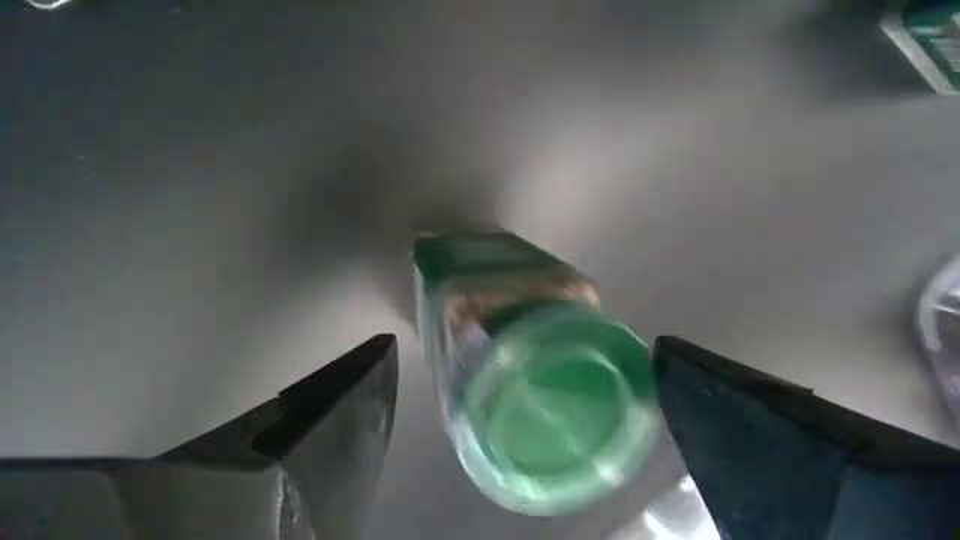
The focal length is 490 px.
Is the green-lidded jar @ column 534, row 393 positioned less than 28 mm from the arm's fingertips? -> Yep.
